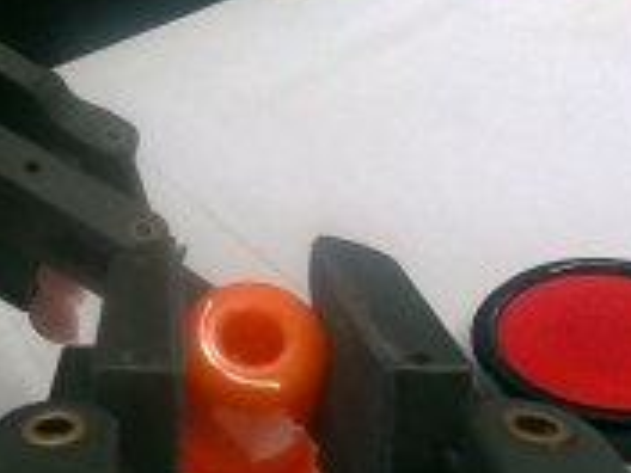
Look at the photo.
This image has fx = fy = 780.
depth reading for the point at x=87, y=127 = 144 mm
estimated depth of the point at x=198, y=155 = 373 mm
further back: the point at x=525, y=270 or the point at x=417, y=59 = The point at x=417, y=59
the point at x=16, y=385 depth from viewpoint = 256 mm
